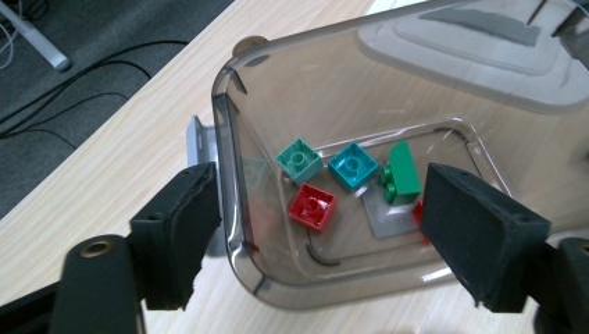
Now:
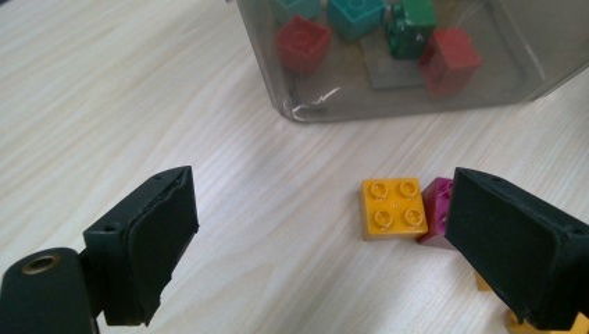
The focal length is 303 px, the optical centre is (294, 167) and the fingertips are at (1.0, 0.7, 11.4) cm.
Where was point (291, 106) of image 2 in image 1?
[309, 265]
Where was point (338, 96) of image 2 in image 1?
[346, 250]
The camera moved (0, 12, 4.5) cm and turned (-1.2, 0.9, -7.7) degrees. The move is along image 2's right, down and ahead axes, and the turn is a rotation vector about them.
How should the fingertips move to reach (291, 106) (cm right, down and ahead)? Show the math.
Same point in image 1: (309, 265)
Lens distortion: small
Without the rotation = (309, 265) rotated by (1.2, -0.9, 7.7) degrees = (291, 259)
Shift in y = 259 - 106 = 153 px
Pixels from centre = 259 - 167 = 92 px
Depth = (focal length * move down - pixels from centre * move ahead) / shift = (303 * 12 - 92 * 4.5) / 153 = (3636 - 414) / 153 = 3222 / 153 = 21.1 cm
Right of the camera = (x - centre x) * depth / focal length = (291 - 294) * 21.1 / 303 = -0.2 cm
Down from the camera = (y - centre y) * depth / focal length = (106 - 167) * 21.1 / 303 = -4.2 cm
From the fingertips = (right, down, depth) - fingertips = (-0.2, -4.2, 21.1) - (1.0, 0.7, 11.4) = (-1.2, -4.9, 9.7) cm
If I closed now, would that point be between the fingertips? no
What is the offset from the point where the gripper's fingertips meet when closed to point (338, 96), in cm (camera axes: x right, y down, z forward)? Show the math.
Same point in image 1: (346, 250)
Lens distortion: small
Without the rotation = (346, 250) rotated by (1.2, -0.9, 7.7) degrees = (330, 249)
Shift in y = 249 - 96 = 153 px
Pixels from centre = 249 - 167 = 82 px
Depth = (focal length * move down - pixels from centre * move ahead) / shift = (303 * 12 - 82 * 4.5) / 153 = (3636 - 369) / 153 = 3267 / 153 = 21.4 cm
Right of the camera = (x - centre x) * depth / focal length = (338 - 294) * 21.4 / 303 = 3.1 cm
Down from the camera = (y - centre y) * depth / focal length = (96 - 167) * 21.4 / 303 = -5.0 cm
From the fingertips = (right, down, depth) - fingertips = (3.1, -5.0, 21.4) - (1.0, 0.7, 11.4) = (2.1, -5.7, 10.0) cm
If I closed now, would that point be between the fingertips? no
